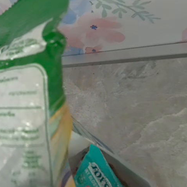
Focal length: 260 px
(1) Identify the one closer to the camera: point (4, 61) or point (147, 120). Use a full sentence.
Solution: Of point (4, 61) and point (147, 120), the one in front from the camera's view is point (4, 61).
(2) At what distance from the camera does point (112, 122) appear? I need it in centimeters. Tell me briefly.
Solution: The photo places point (112, 122) at a depth of 48.7 cm.
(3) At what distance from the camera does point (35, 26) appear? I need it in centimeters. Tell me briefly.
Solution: Point (35, 26) lies at roughly 7.6 cm from the camera.
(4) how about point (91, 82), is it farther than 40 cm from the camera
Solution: yes
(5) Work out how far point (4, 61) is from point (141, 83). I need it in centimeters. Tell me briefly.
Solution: Point (4, 61) and point (141, 83) sit about 43.7 cm from each other.
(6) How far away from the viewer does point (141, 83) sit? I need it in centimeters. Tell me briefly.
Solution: Point (141, 83) sits 50.0 cm from the camera.
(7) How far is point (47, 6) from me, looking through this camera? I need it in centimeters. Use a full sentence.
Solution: Relative to the camera, point (47, 6) sits at a depth of 7.8 cm.
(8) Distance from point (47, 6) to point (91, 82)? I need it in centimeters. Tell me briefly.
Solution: The distance of point (91, 82) from point (47, 6) is about 45.5 cm.
